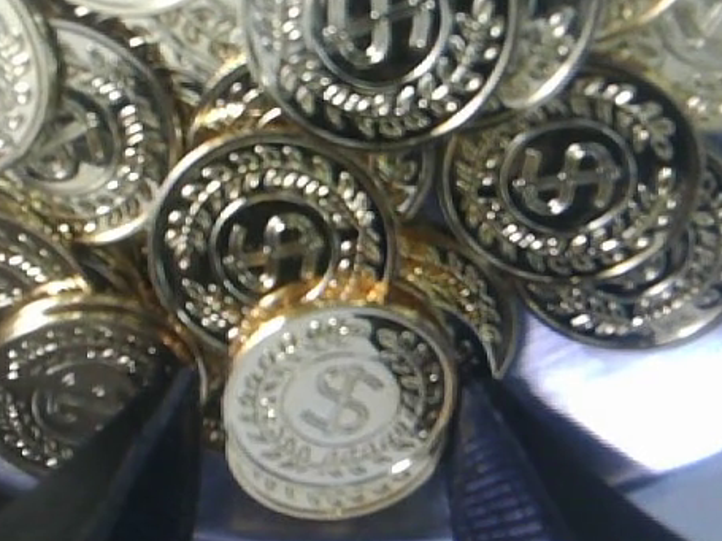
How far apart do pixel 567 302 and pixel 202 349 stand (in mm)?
55

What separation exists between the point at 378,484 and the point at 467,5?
0.07 metres

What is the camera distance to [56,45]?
101mm

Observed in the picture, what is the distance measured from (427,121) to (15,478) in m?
0.09

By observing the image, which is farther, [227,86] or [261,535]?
[261,535]

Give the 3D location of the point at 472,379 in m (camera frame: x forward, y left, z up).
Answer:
(0.116, -0.016, -0.016)

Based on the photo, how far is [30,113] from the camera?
4.07 inches

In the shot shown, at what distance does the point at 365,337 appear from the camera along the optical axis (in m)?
0.11

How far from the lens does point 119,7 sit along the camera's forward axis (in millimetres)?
96

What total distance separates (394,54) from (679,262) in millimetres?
51

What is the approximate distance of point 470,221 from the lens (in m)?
0.11

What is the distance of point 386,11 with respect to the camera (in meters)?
0.09

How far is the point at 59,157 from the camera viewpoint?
0.355 ft

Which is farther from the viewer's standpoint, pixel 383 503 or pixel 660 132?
pixel 383 503

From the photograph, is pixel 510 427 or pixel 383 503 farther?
pixel 383 503

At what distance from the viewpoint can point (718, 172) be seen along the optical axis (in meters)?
0.11

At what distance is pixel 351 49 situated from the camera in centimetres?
9.5

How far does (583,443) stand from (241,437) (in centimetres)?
5.4

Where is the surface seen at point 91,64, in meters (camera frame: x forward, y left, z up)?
(0.102, 0.036, 0.028)

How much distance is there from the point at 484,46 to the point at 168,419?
6.1cm

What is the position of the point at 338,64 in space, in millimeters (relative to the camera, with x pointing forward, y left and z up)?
(96, 3, 26)
